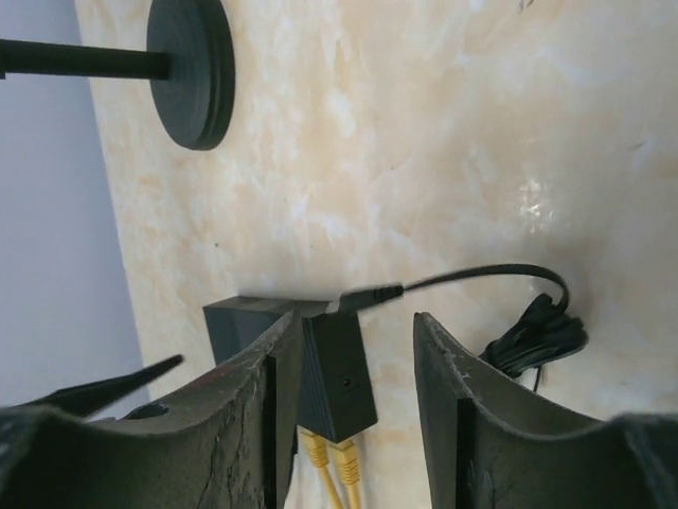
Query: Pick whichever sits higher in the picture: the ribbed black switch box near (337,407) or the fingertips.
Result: The fingertips are higher in the picture.
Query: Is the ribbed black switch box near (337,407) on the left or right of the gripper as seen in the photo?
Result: Easy: left.
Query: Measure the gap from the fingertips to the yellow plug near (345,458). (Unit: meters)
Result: I estimate 0.128m.
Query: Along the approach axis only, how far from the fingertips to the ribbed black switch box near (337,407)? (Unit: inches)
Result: About 0.4in along the axis.
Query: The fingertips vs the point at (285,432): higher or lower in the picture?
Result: In the picture, the fingertips appear higher than the point at (285,432).
